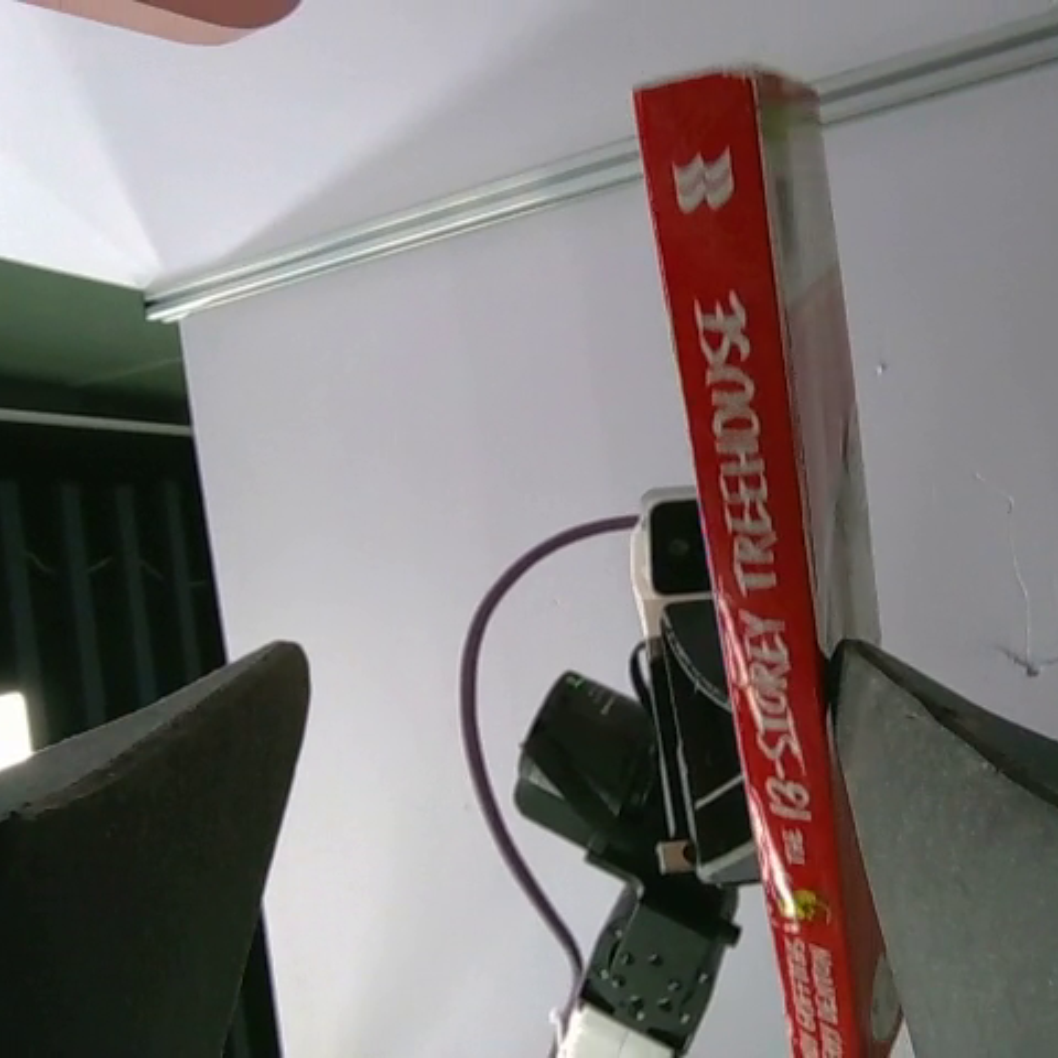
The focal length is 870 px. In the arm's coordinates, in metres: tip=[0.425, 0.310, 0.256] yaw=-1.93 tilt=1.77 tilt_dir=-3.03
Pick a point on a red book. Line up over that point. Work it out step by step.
Red book: at (730, 142)
Where the gripper would land: (794, 649)
Error right in the image ≈ -0.040 m
Error up in the image ≈ -0.062 m, after correcting for the viewing angle (in raw pixels, the point is above the landing spot)
Image right, in the arm's axes = (cos(yaw), sin(yaw)) = (cos(-1.93), sin(-1.93)) = (-0.352, -0.936)
Image up, in the arm's axes = (-sin(yaw), cos(yaw)) = (0.936, -0.352)
Move = error right × image right + error up × image up = -0.040 × (-0.352, -0.936) + (-0.062) × (0.936, -0.352) = (-0.044, 0.059) m
New position = tip + move = (0.425, 0.310) + (-0.044, 0.059) = (0.381, 0.369) m
Length of the move = √((-0.044)² + 0.059²) = 0.074 m
Lined up before moving (within 0.02 m)? 0.074 ≥ 0.02, so no
